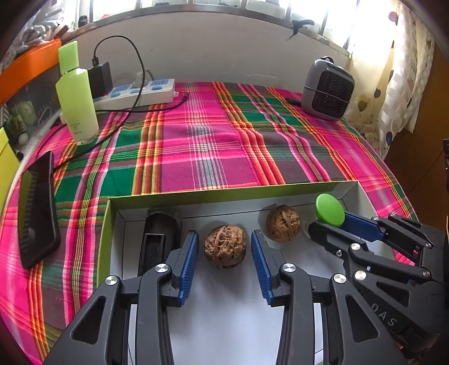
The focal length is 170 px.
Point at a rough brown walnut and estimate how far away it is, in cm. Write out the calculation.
Pixel: (225, 245)
Edges: (204, 246), (245, 246)
Apparent size = 245 − 204 = 41 px
True size ≈ 2.8 cm
Depth = focal length × true size ÷ apparent size = 170 × 2.8 ÷ 41 = 11.6 cm
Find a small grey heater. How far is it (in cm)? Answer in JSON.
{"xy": [329, 85], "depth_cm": 25.6}
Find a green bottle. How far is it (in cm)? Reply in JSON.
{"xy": [84, 122], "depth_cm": 16.6}
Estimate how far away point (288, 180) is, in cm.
18.6
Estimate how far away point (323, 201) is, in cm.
13.1
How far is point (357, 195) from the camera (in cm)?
15.4
